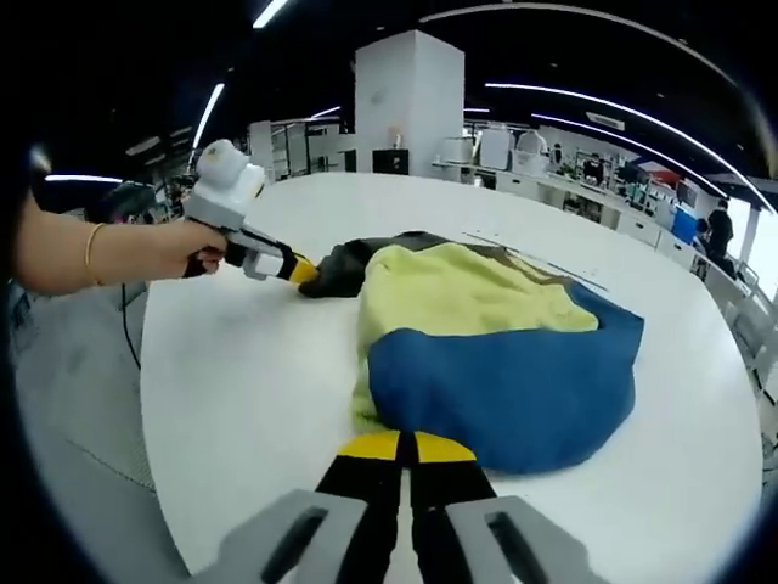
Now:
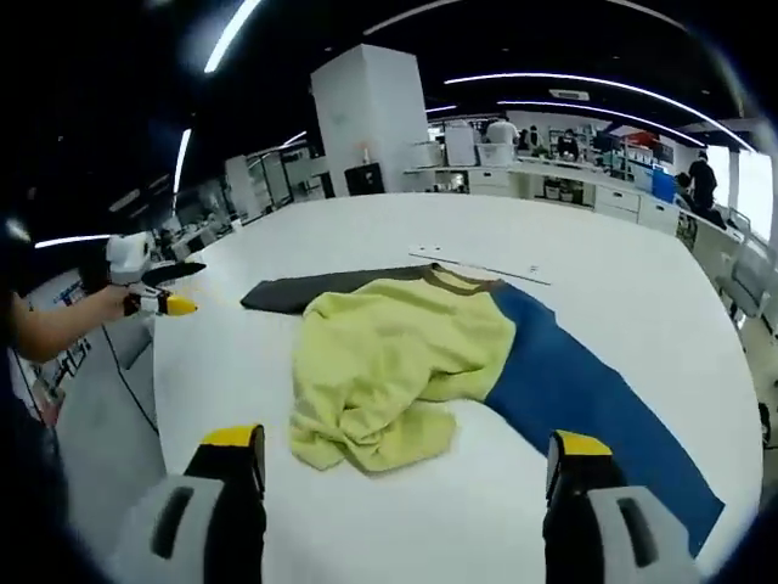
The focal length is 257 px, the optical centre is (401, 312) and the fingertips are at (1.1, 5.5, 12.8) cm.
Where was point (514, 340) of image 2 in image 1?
[598, 334]
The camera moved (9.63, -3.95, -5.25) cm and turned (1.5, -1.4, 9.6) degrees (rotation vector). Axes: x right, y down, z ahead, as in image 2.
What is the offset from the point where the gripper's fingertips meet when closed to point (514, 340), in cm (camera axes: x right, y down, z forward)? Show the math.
Same point in image 1: (598, 334)
Lens distortion: too large to triangulate
Depth by eye ≈ 27.6 cm
Right of the camera ≈ 13.1 cm
Down from the camera ≈ 3.2 cm
Offset = (right, down, depth) - fingertips = (13.1, 3.2, 27.6) - (1.1, 5.5, 12.8) = (12.0, -2.3, 14.8) cm
Would closing now pinch that exact spot? no
